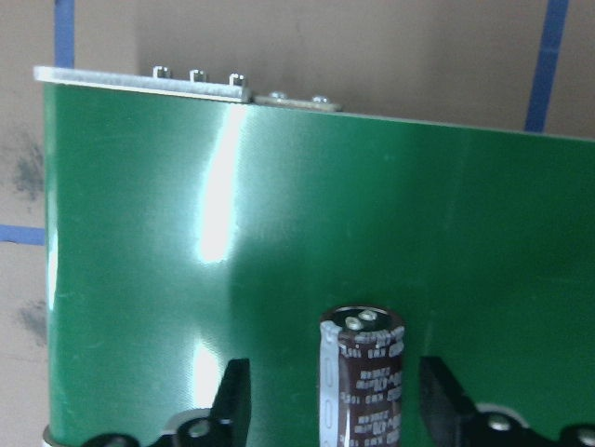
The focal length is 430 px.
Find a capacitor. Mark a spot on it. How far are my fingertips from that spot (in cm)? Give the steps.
Where the fingertips would meet: pixel (333, 379), depth ≈ 16.0 cm
Capacitor: pixel (360, 374), depth ≈ 15.2 cm
Ahead = object depth − fingertip depth = 15.2 − 16.0 = -0.8 cm
Right of the fingertips ≈ 0.9 cm
Down from the fingertips ≈ -0.5 cm
Total distance = √(ahead² + right² + down²) = √((-0.8)² + 0.9² + (-0.5)²) = 1.3 cm
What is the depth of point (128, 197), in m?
0.165
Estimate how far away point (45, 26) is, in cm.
22.1
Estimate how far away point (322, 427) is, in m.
0.166
